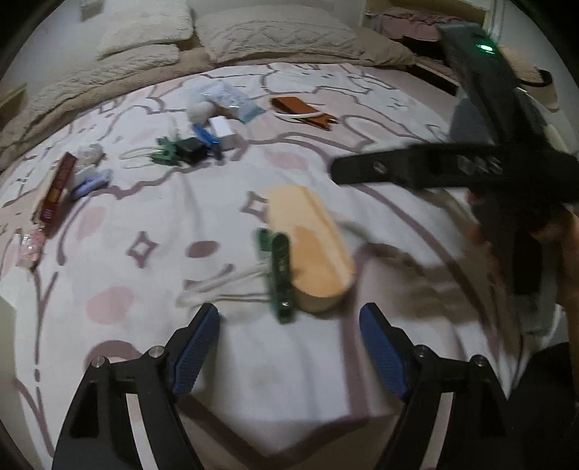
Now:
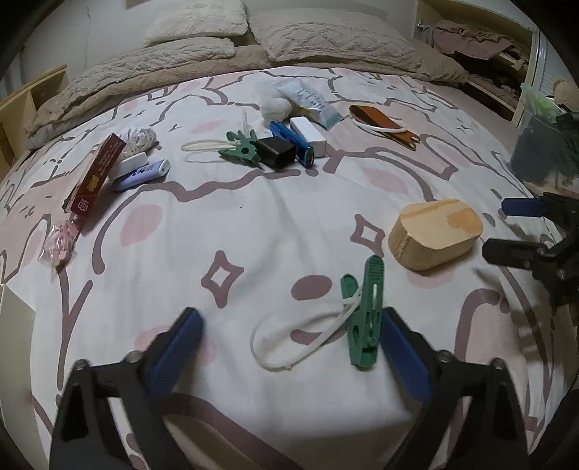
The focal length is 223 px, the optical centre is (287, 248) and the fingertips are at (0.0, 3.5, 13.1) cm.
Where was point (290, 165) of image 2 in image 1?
[203, 159]
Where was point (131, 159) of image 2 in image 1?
[83, 171]
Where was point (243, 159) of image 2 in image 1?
[164, 160]
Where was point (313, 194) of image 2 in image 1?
[216, 180]
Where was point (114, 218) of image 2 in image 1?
[72, 221]
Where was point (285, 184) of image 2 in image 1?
[196, 175]
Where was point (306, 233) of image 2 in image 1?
[204, 211]
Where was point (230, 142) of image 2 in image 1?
[157, 147]
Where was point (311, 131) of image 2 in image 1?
[223, 128]
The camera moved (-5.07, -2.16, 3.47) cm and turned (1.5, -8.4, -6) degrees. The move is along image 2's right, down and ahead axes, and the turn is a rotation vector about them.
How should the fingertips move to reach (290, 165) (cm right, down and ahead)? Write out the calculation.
In image 1: (203, 159)
Lens distortion: too large to triangulate
Estimated depth ≈ 19.5 cm
Right of the camera ≈ 0.3 cm
Down from the camera ≈ -7.6 cm
Offset = (right, down, depth) - fingertips = (0.3, -7.6, 19.5) - (0.0, 3.5, 13.1) = (0.3, -11.1, 6.4) cm
Between the fingers? no
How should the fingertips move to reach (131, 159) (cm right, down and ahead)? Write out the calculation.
In image 1: (83, 171)
Lens distortion: too large to triangulate
Estimated depth ≈ 18.1 cm
Right of the camera ≈ -16.6 cm
Down from the camera ≈ -9.5 cm
Offset = (right, down, depth) - fingertips = (-16.6, -9.5, 18.1) - (0.0, 3.5, 13.1) = (-16.6, -13.0, 5.0) cm
Between the fingers? no
